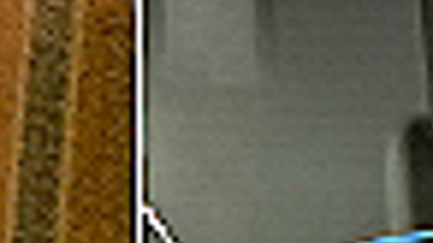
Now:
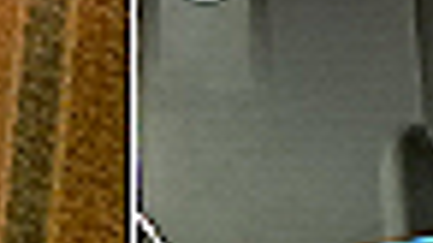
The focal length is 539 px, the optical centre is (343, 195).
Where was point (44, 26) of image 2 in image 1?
[48, 56]
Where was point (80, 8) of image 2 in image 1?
[83, 39]
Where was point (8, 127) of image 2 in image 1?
[13, 159]
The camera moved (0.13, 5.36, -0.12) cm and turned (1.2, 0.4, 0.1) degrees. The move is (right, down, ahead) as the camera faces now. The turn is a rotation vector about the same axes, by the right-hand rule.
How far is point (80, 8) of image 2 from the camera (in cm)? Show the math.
In image 1: (83, 39)
Lens distortion: small
Without the rotation = (83, 39) rotated by (-1.2, -0.4, -0.1) degrees = (80, 51)
Shift in y = 51 - 8 = 43 px
Pixels from centre = 51 - 195 = -144 px
Depth = (focal length * move down - pixels from centre * move ahead) / shift = (539 * 5.36 - (-144) * (-0.12)) / 43 = (2889.04 - 17.28) / 43 = 2871.76 / 43 = 66.8 cm
